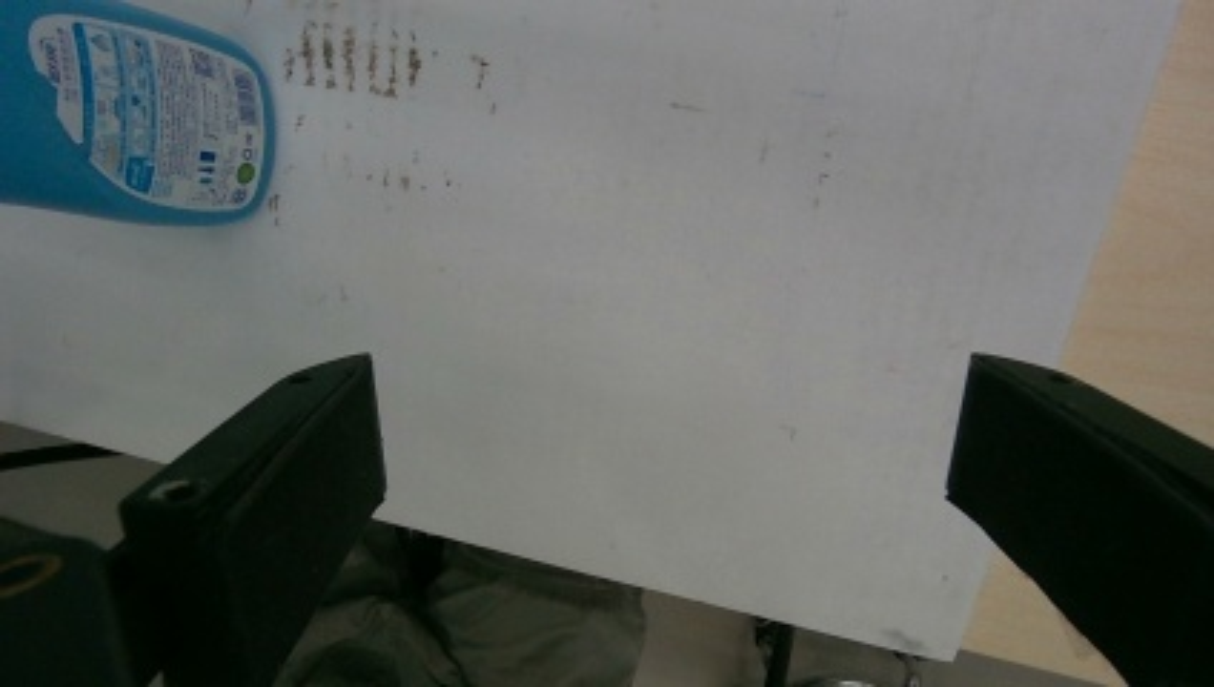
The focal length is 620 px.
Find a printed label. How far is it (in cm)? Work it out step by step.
Pixel: (161, 107)
Endpoints: (60, 97), (264, 141)
Span in pixels = √((264 − 60)² + (141 − 97)²) = 209 px
True span ≈ 8.9 cm
Depth = focal length × true span / span in pixels = 620 × 8.9 / 209 = 26.4 cm
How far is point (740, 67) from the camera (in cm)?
26.9
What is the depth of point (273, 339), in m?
0.336
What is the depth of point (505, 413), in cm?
32.0
